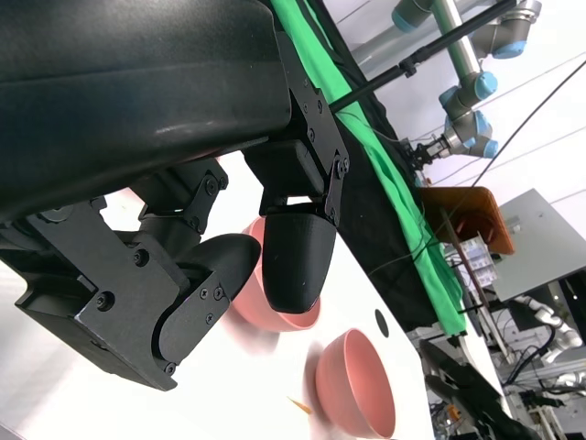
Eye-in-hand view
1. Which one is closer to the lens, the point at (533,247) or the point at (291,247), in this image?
point at (291,247)
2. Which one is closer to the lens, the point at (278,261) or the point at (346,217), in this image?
point at (278,261)
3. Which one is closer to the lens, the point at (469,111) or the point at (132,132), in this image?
point at (132,132)
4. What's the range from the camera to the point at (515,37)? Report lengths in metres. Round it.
1.28
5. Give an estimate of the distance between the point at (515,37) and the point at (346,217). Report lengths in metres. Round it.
0.98
